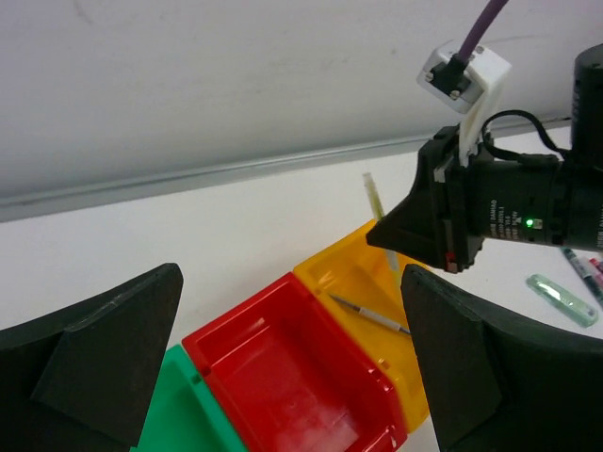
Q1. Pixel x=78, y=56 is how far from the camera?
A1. ~403 millimetres

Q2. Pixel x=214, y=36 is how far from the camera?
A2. ~433 millimetres

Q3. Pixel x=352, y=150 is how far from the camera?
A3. ~621 millimetres

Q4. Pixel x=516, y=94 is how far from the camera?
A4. ~684 millimetres

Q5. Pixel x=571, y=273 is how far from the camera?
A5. ~496 millimetres

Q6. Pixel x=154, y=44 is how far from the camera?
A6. ~418 millimetres

